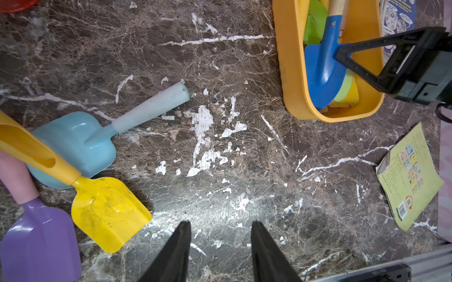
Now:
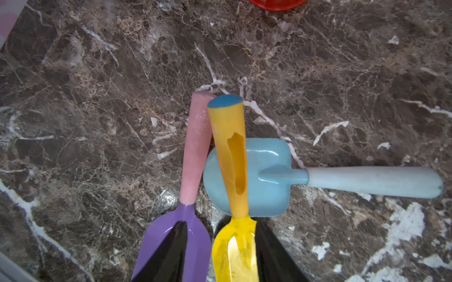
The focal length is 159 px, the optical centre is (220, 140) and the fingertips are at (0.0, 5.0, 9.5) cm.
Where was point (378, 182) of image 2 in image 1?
[152, 105]
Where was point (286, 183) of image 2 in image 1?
[108, 139]
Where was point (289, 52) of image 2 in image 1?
[55, 41]
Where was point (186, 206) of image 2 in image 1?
[28, 204]
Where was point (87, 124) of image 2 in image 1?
out of view
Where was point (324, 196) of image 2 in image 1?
[144, 133]
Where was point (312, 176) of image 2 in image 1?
[114, 124]
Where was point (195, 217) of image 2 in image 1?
[49, 207]
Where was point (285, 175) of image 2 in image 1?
[98, 134]
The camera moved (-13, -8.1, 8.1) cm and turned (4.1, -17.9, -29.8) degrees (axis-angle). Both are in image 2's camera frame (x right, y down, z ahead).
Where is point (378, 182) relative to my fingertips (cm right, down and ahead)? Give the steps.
Same point in image 1: (152, 105)
Lens distortion: small
With the camera's turn undone = (152, 105) rotated by (-4.1, 17.9, 29.8) degrees = (225, 103)
Disparity in x = 225 - 378 = -153 px
Pixels from centre = 225 - 220 = 5 px
Depth = (focal length * move right - pixels from centre * move ahead) / disparity = (159 * (-13) - 5 * 8.1) / (-153) = (-2067 - 40.5) / (-153) = -2107.5 / (-153) = 13.8 cm
Right of the camera: about 13.8 cm
Down from the camera: about 3.4 cm
Offset = (right, down, depth) - fingertips = (13.8, 3.4, 13.8) - (0.0, 5.0, 9.5) = (13.8, -1.6, 4.3) cm
Between the fingers? no
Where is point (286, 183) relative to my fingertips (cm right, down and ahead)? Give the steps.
Same point in image 1: (108, 139)
Lens distortion: small
With the camera's turn undone = (108, 139) rotated by (-4.1, 17.9, 29.8) degrees = (179, 113)
Disparity in x = 179 - 286 = -107 px
Pixels from centre = 179 - 220 = -41 px
Depth = (focal length * move right - pixels from centre * move ahead) / disparity = (159 * (-13) - (-41) * 8.1) / (-107) = (-2067 - (-332.1)) / (-107) = -1734.9 / (-107) = 16.2 cm
Right of the camera: about 6.8 cm
Down from the camera: about 4.2 cm
Offset = (right, down, depth) - fingertips = (6.8, 4.2, 16.2) - (0.0, 5.0, 9.5) = (6.8, -0.8, 6.7) cm
Between the fingers? no
